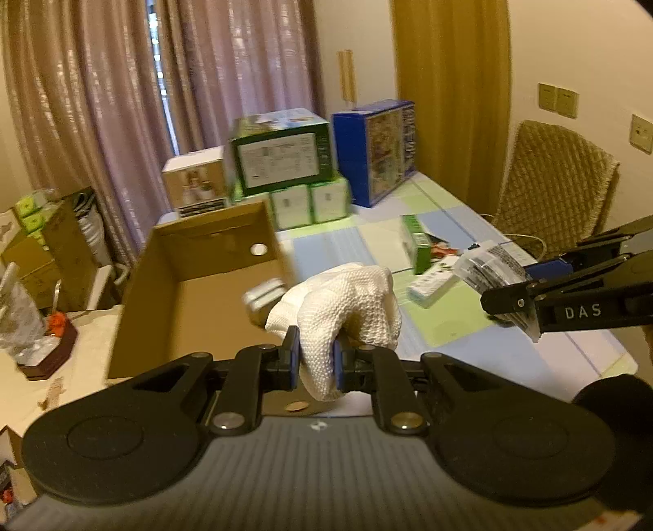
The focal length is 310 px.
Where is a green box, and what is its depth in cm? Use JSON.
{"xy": [277, 150], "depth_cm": 58.2}
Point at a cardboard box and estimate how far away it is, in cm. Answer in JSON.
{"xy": [198, 170], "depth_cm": 59.3}
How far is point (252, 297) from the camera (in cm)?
41.7
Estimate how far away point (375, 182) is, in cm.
70.7
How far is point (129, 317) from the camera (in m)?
0.32
